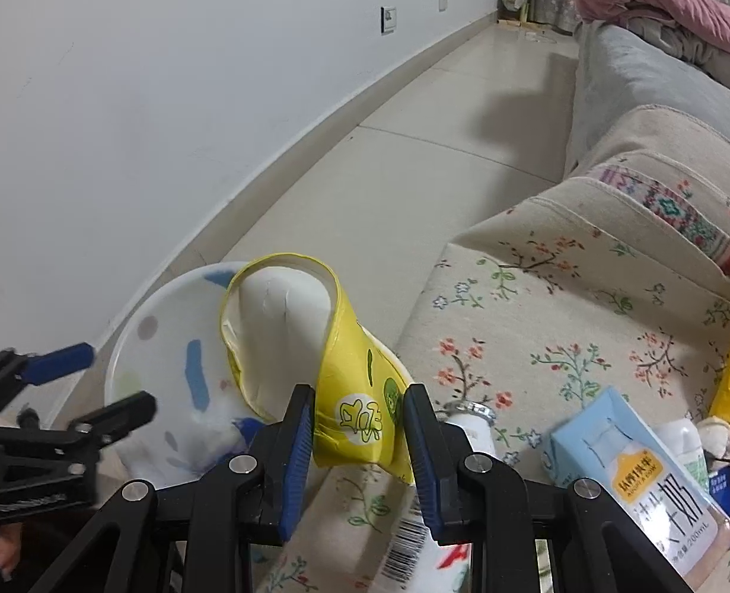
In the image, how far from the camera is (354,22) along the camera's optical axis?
0.731m

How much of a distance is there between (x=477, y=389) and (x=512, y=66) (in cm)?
156.4

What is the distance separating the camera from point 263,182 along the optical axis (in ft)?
2.329

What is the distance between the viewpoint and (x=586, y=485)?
2.45 inches

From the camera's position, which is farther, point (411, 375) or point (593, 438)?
point (411, 375)

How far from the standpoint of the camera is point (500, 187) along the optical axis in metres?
0.762

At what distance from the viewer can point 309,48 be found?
0.654m

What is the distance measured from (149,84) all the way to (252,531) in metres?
0.573

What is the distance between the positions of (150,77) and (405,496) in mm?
584

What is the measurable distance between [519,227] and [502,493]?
19.9 cm

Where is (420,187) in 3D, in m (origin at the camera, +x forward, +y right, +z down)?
(0.772, 0.121, -0.240)

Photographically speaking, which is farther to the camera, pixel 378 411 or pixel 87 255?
pixel 87 255

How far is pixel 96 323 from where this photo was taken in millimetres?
475

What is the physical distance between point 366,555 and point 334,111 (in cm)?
89.8

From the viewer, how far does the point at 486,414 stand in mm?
158

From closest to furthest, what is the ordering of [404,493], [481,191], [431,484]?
1. [431,484]
2. [404,493]
3. [481,191]

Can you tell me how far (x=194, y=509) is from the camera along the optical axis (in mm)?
58

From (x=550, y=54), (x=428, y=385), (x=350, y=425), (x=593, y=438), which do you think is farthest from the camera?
(x=550, y=54)

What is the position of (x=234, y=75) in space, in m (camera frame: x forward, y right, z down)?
(0.530, -0.228, -0.392)

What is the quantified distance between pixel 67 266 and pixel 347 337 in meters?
0.507

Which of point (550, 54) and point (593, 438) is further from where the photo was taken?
point (550, 54)

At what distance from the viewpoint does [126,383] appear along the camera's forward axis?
231mm

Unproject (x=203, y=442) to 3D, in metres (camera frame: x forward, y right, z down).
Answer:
(0.322, -0.163, 0.147)
